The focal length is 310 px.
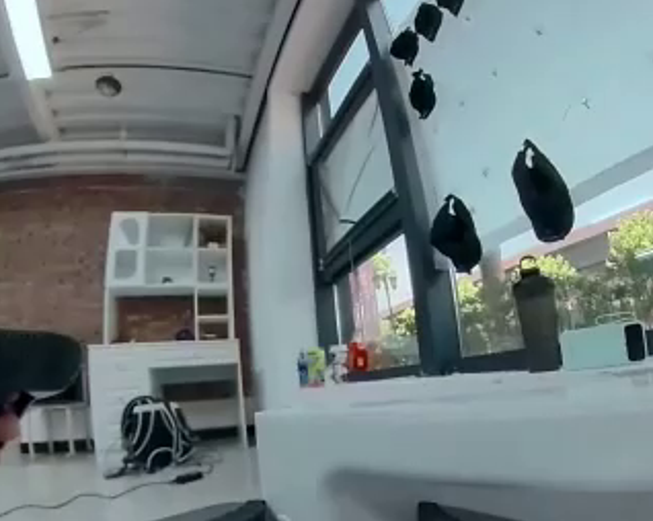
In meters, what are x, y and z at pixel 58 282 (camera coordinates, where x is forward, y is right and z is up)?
(2.282, -2.310, -0.032)

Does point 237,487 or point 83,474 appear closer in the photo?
point 237,487

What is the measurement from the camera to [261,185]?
2.408 metres

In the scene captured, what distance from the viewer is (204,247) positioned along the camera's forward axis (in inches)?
104.65

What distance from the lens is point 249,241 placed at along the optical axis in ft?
9.369

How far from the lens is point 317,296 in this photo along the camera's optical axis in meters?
1.897

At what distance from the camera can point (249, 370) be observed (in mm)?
2542

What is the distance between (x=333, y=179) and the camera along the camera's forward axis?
192.5 cm

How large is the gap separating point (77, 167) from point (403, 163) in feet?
9.866

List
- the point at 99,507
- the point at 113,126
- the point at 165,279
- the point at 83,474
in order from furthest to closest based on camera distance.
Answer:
1. the point at 113,126
2. the point at 165,279
3. the point at 83,474
4. the point at 99,507

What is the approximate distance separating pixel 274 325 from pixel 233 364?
0.523 metres

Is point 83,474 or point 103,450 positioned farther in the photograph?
point 103,450

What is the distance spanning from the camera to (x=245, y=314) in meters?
2.736

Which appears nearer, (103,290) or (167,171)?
(103,290)

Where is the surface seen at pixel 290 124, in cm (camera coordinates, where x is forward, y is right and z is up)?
(237.5, -26.5, 102.6)

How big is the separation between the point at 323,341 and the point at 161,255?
1.594 m

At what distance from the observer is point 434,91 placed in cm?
116.9

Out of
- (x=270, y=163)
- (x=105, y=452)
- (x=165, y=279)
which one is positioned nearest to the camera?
(x=105, y=452)

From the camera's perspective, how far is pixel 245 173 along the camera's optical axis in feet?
10.697

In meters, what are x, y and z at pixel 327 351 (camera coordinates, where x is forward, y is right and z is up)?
(1.403, 0.004, -0.420)

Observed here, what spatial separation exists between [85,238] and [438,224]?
2.935 metres

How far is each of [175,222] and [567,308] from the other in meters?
2.760

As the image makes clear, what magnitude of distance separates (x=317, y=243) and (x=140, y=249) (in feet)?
4.857
